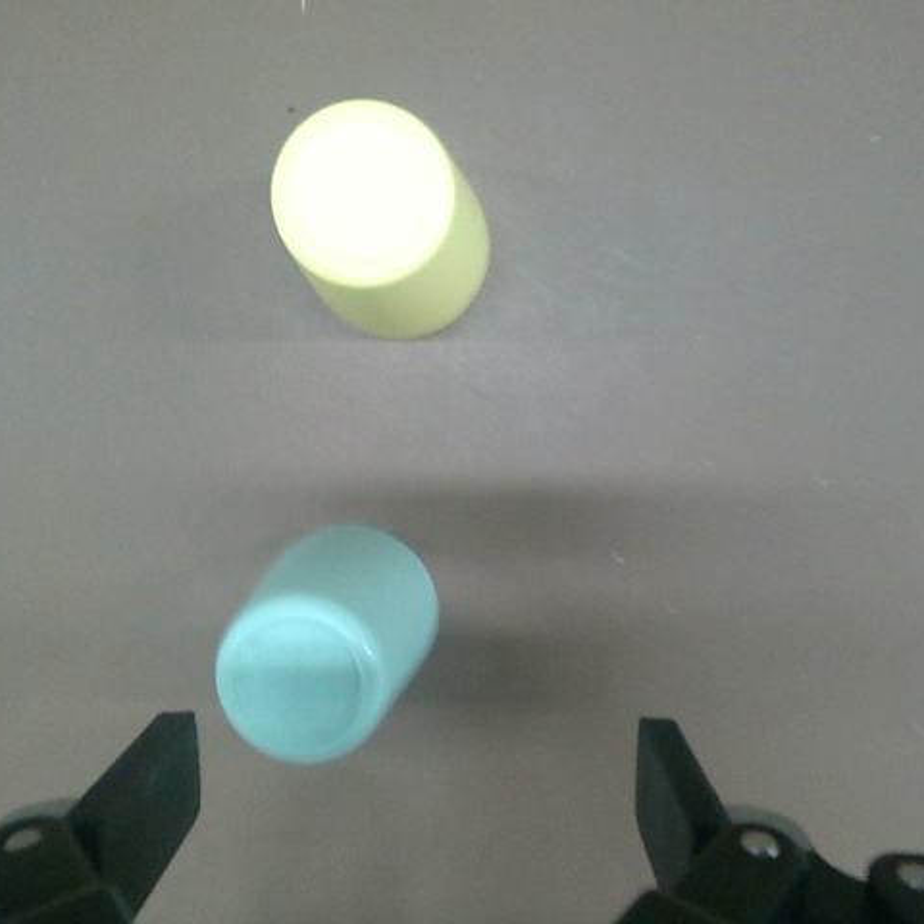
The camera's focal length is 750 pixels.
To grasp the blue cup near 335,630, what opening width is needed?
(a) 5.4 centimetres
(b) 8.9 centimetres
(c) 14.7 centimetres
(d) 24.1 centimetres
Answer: (a)
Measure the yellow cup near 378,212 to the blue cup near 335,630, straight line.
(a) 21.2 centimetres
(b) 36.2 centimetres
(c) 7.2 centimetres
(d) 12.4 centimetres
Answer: (d)
